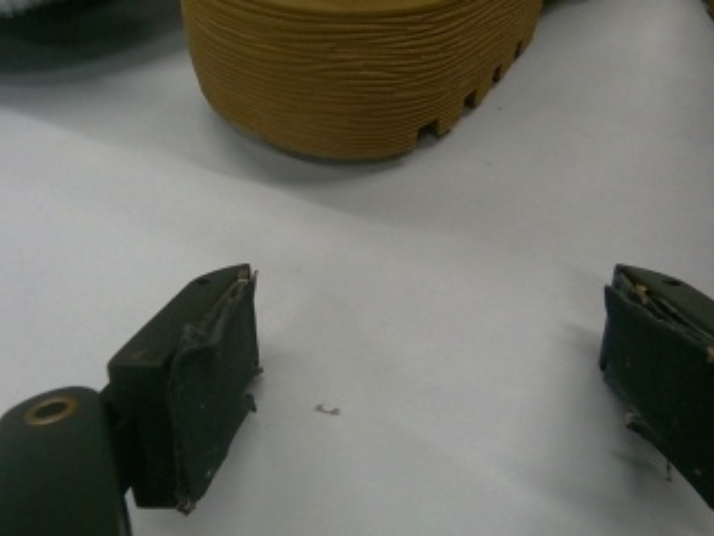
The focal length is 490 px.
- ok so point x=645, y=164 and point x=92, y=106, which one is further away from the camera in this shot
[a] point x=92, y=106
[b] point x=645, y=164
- a
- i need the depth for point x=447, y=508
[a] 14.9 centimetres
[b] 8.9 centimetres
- b
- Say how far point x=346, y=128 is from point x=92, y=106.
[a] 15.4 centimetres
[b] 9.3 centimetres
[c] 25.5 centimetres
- b
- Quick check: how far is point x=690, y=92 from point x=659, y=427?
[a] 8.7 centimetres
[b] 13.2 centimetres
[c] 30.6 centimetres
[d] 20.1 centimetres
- b
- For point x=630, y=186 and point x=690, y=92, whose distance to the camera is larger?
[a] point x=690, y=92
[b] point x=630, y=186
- a
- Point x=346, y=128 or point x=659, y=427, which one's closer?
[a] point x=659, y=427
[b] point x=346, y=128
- a
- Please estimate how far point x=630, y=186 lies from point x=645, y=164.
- 1.1 centimetres
